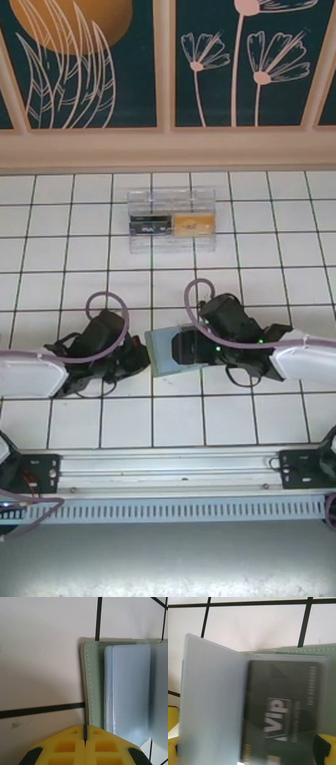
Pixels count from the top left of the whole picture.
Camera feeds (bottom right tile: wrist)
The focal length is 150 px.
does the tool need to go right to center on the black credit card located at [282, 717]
yes
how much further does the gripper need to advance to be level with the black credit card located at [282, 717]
Still 19 mm.
